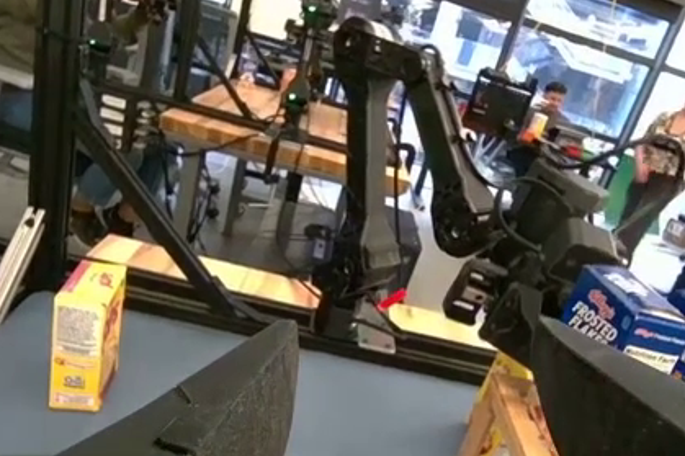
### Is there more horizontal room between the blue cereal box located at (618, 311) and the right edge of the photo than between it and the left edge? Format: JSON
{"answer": "no"}

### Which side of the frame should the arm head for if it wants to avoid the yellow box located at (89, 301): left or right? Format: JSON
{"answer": "right"}

